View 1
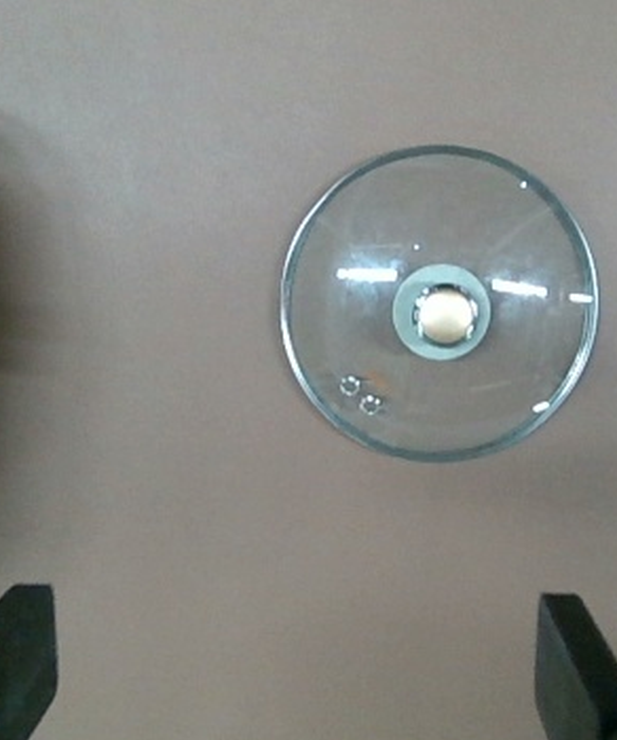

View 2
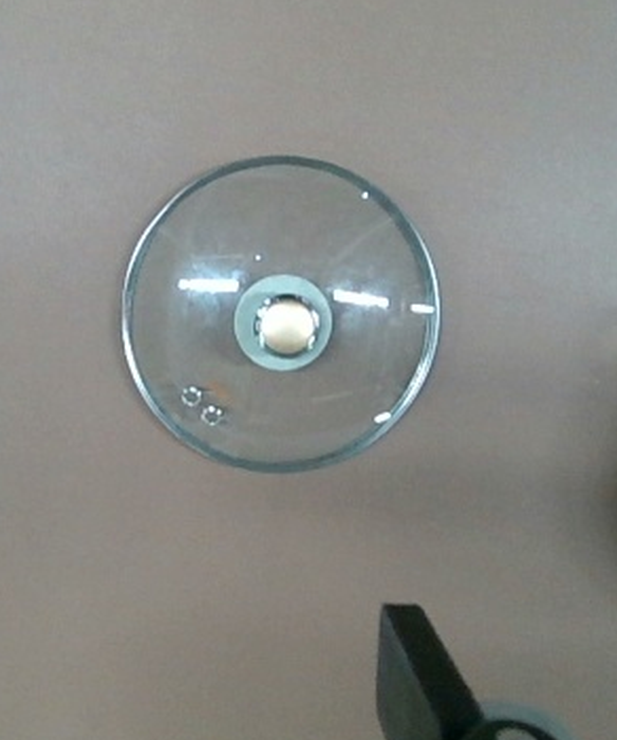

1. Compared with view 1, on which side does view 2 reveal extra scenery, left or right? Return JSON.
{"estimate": "right"}
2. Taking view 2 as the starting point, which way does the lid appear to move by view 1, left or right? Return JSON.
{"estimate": "right"}
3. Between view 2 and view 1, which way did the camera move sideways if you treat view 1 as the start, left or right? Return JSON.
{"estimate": "right"}
